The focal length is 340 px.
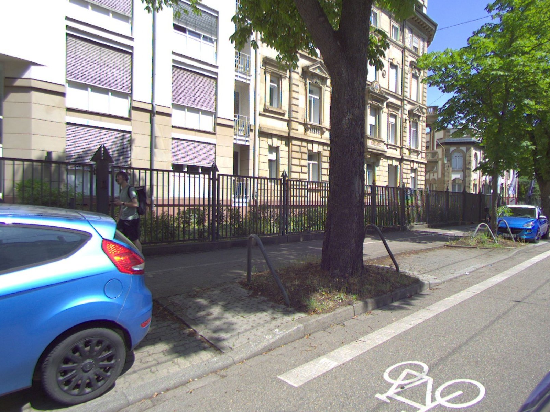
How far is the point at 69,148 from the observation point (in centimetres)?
1203

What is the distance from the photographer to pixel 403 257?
8.91 metres

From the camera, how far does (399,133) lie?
2661 centimetres

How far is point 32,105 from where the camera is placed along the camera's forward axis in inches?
444

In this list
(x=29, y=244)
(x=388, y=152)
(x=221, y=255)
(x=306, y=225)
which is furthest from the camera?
(x=388, y=152)

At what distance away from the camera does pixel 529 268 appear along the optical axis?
7821 mm

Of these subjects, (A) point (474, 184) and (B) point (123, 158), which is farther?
(A) point (474, 184)

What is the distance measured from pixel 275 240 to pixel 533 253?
7932mm

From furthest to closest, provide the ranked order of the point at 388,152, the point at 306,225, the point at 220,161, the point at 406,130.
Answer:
1. the point at 406,130
2. the point at 388,152
3. the point at 220,161
4. the point at 306,225

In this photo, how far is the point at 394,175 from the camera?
2729 cm

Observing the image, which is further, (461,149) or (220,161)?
(461,149)

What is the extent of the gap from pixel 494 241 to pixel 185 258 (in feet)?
33.4

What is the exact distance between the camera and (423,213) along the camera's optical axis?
17497 mm

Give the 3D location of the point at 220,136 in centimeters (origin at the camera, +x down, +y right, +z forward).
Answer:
(-312, -251, 1594)

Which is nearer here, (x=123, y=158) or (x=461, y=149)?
(x=123, y=158)

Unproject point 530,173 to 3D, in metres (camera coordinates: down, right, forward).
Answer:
(-1.72, 13.86, 18.03)

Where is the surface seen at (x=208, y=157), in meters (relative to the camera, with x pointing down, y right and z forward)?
(-2.13, -3.04, 15.60)

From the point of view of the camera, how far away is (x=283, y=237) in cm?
1057

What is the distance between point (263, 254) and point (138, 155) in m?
7.84

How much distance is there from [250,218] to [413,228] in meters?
9.55

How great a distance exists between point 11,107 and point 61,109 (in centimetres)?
135

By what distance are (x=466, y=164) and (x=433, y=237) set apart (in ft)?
96.4

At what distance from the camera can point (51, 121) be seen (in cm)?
1163
